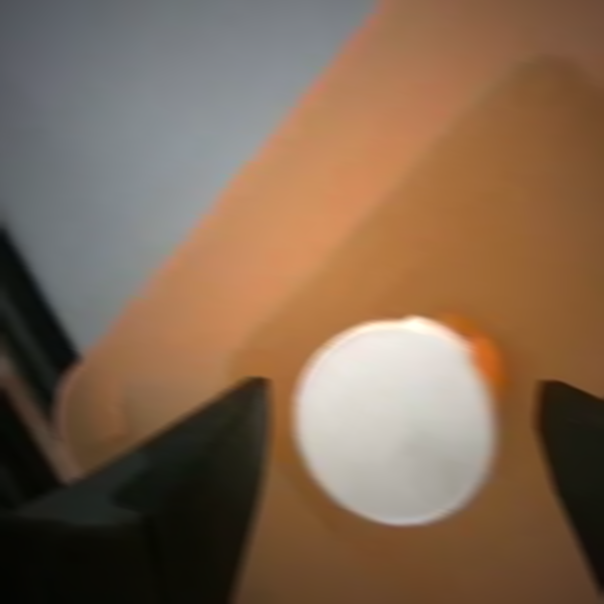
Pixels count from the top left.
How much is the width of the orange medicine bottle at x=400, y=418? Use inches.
1.9 inches.
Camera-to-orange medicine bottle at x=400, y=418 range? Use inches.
4.9 inches.
